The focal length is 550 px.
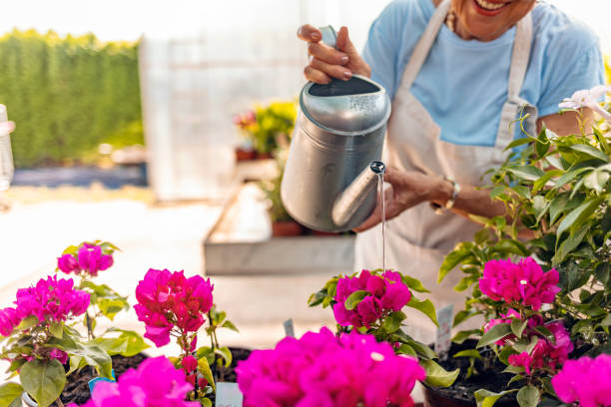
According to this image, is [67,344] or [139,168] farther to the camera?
[139,168]

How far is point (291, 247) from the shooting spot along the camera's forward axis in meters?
2.92

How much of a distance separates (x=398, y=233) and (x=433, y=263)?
0.12 metres

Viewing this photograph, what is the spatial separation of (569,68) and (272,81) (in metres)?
5.14

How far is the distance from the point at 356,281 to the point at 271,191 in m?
2.50

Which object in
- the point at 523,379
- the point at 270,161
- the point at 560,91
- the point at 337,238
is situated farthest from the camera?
the point at 270,161

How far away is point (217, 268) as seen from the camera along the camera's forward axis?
292cm

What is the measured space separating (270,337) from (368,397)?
1.99 m

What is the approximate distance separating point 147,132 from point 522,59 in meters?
5.30

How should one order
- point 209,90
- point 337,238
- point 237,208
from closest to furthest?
point 337,238 < point 237,208 < point 209,90

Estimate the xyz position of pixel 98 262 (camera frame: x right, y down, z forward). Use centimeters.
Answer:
(-33, 9, 86)

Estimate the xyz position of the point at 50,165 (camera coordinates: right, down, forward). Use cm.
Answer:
(-479, -72, 1031)

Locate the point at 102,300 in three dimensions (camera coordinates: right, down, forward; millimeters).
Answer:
(-339, 163, 917)

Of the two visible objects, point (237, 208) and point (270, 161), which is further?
point (270, 161)

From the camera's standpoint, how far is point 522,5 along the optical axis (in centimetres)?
98

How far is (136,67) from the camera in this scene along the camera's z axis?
9.99 meters

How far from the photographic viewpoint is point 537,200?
761mm

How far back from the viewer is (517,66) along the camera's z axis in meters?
1.13

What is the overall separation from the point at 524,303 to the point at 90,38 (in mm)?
10286

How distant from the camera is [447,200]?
1076mm

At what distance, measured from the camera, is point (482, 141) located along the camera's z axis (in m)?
1.18

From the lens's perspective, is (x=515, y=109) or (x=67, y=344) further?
(x=515, y=109)

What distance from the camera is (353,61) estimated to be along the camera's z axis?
102cm
